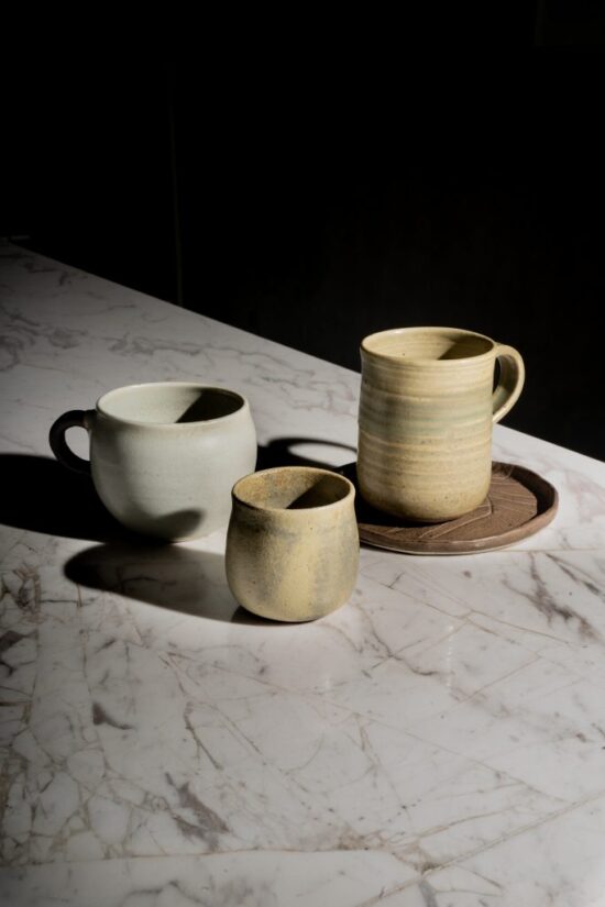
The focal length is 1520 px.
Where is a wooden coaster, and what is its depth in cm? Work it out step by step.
Position in the image: (473, 529)
Edges: (361, 535), (557, 502)
Span in pixels = √((557 − 361)² + (535 − 502)²) = 199 px
True span ≈ 12.8 cm
Distance from the camera = focal length × true span / span in pixels = 1520 × 12.8 / 199 = 97.8 cm
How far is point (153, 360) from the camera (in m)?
1.316
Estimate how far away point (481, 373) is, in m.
0.951
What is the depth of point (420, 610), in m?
0.890
